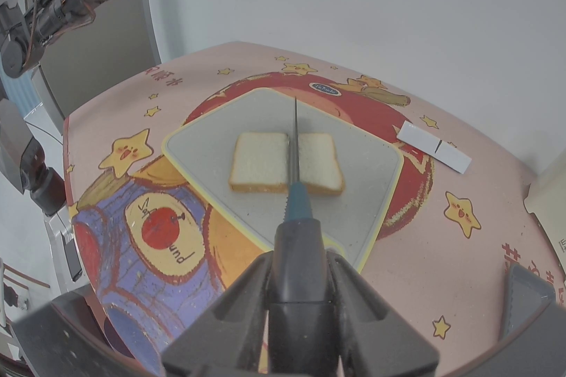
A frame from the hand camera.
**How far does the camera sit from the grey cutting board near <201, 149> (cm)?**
19.2 cm.

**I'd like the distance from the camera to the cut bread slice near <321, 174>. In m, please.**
0.172 m.

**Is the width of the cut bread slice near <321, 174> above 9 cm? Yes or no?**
No.

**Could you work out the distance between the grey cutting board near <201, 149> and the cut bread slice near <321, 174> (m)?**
0.139 m.

